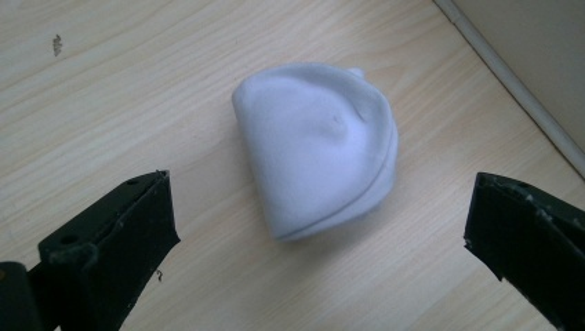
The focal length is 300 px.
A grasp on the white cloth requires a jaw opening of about 0.08 m.
